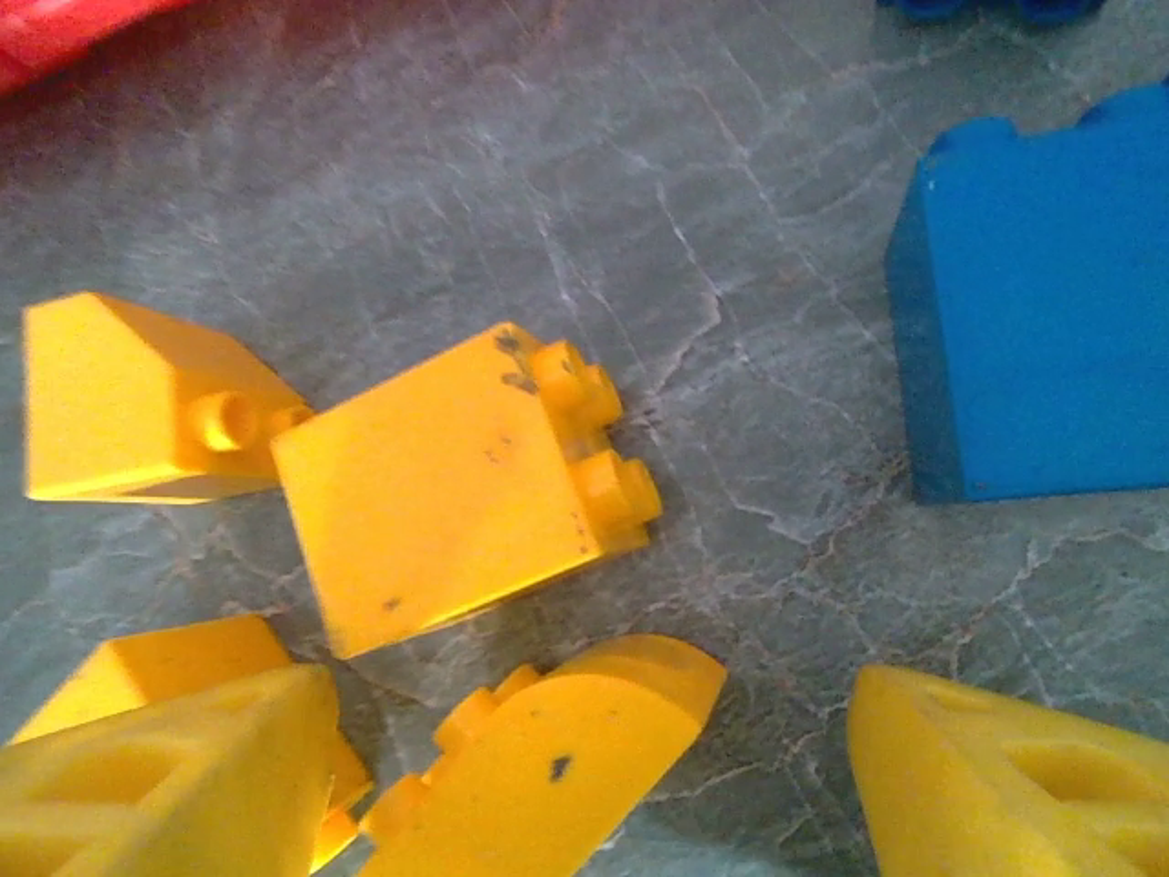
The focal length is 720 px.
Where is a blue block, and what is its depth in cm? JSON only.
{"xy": [1032, 338], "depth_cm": 7.3}
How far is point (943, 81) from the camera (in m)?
0.109
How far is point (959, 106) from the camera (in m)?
0.108
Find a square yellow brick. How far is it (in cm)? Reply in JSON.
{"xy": [448, 494], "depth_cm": 9.0}
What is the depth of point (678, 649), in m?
0.104
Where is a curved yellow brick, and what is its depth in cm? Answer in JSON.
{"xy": [548, 750], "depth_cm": 8.3}
